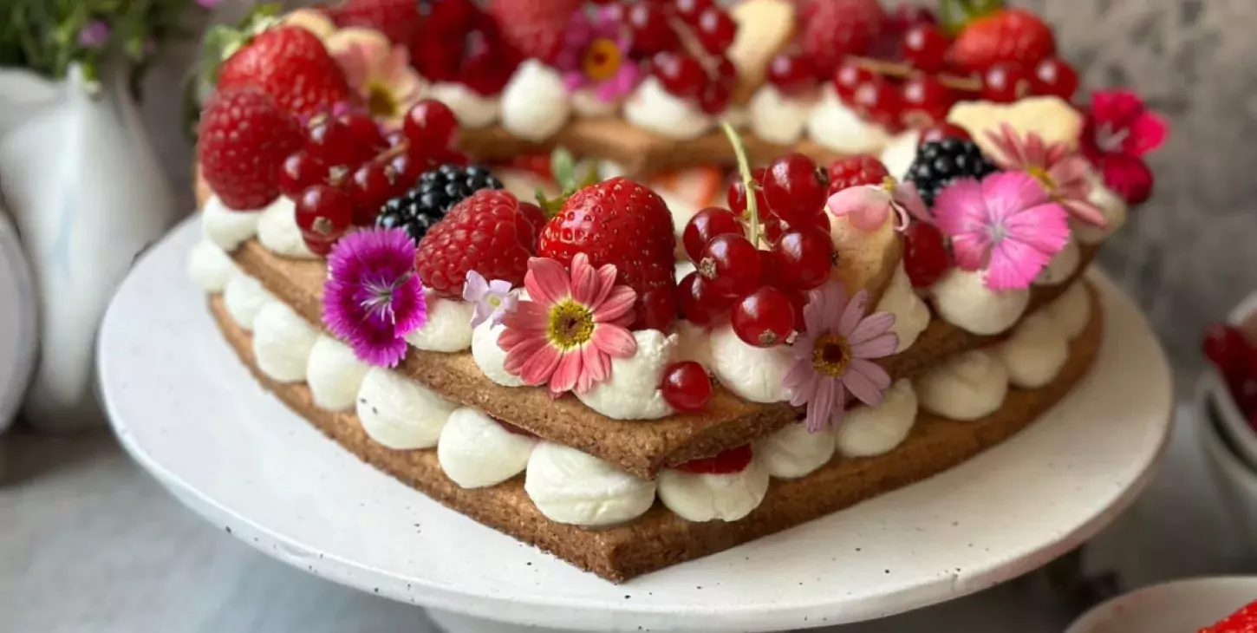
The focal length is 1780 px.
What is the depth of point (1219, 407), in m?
0.438
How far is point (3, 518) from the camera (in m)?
0.456
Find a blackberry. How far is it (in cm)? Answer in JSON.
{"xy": [433, 198], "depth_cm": 36.7}
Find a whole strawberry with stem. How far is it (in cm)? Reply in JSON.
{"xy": [616, 234], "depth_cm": 33.5}
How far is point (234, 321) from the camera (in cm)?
42.6
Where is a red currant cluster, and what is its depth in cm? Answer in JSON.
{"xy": [753, 267], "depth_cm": 33.1}
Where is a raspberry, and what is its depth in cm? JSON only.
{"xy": [245, 146], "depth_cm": 38.6}
